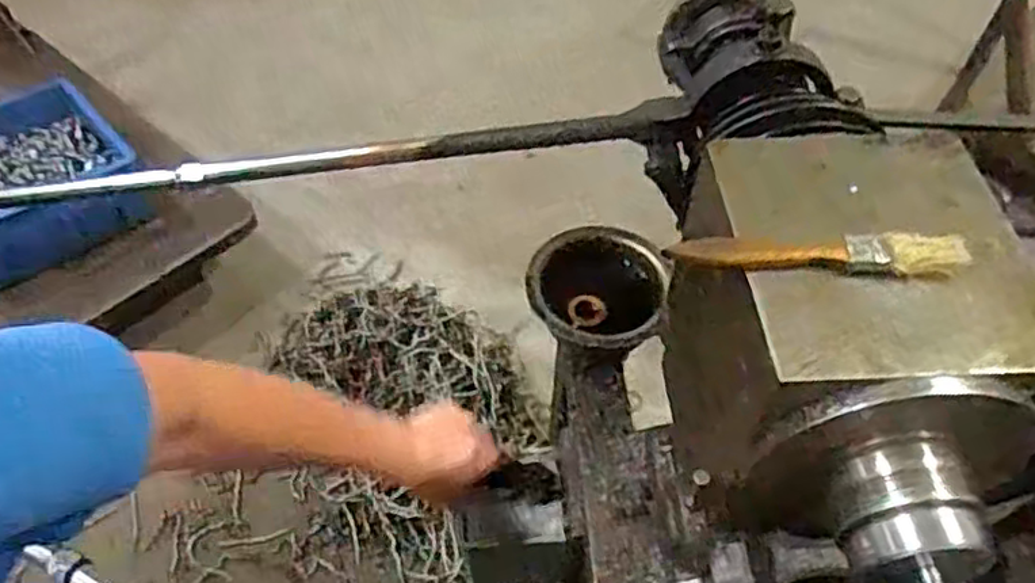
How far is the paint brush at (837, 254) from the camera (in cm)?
42.9
